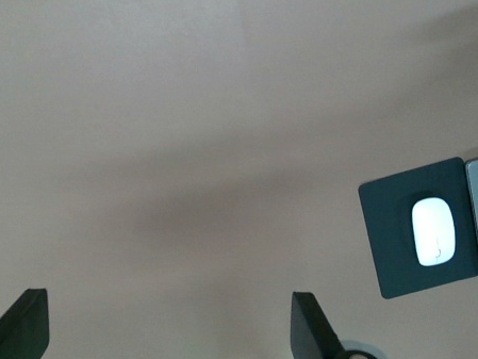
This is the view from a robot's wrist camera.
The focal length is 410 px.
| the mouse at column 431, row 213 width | 6.1 centimetres |
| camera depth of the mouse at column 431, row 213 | 62.9 centimetres |
